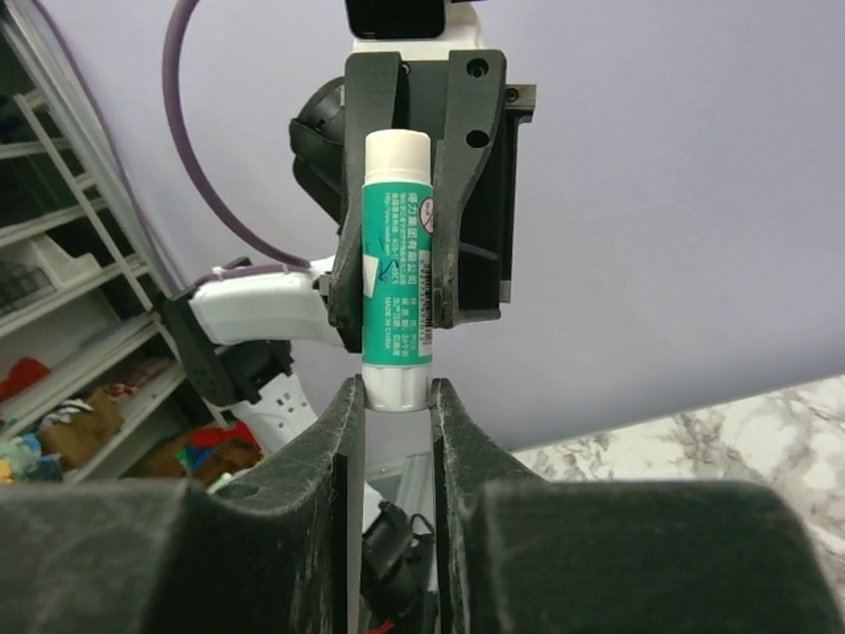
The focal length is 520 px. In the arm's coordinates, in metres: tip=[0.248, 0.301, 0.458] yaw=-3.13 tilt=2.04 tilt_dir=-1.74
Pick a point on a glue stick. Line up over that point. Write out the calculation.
Glue stick: at (398, 225)
Spot straight below the gripper: (406, 388)
Error right in the image ~ 0.015 m
Error up in the image ~ -0.001 m
Image right, in the arm's axes = (cos(yaw), sin(yaw)) = (cos(-3.13), sin(-3.13)) = (-1.000, -0.012)
Image up, in the arm's axes = (-sin(yaw), cos(yaw)) = (0.012, -1.000)
Move = error right * image right + error up * image up = 0.015 * (-1.000, -0.012) + (-0.001) * (0.012, -1.000) = (-0.015, 0.001) m
New position = tip + move = (0.248, 0.301) + (-0.015, 0.001) = (0.233, 0.302) m
Length of the move = sqrt((-0.015)**2 + 0.001**2) = 0.015 m
Lined up before the move (within 0.02 m)? 0.015 < 0.02, so yes
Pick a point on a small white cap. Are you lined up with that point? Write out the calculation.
Small white cap: at (398, 155)
Spot straight below the gripper: (406, 388)
Error right in the image ~ 0.020 m
Error up in the image ~ 0.006 m
Image right, in the arm's axes = (cos(yaw), sin(yaw)) = (cos(-3.13), sin(-3.13)) = (-1.000, -0.012)
Image up, in the arm's axes = (-sin(yaw), cos(yaw)) = (0.012, -1.000)
Move = error right * image right + error up * image up = 0.020 * (-1.000, -0.012) + 0.006 * (0.012, -1.000) = (-0.020, -0.006) m
New position = tip + move = (0.248, 0.301) + (-0.020, -0.006) = (0.228, 0.295) m
Length of the move = sqrt((-0.020)**2 + (-0.006)**2) = 0.021 m
Lined up (within 0.02 m)? 0.021 >= 0.02, so no
